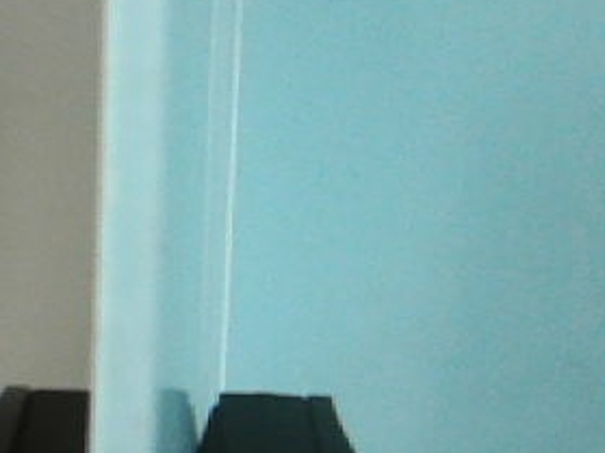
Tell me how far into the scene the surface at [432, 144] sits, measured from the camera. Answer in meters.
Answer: 0.233
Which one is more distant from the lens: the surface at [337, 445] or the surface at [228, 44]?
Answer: surface at [228, 44]
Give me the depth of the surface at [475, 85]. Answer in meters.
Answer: 0.227
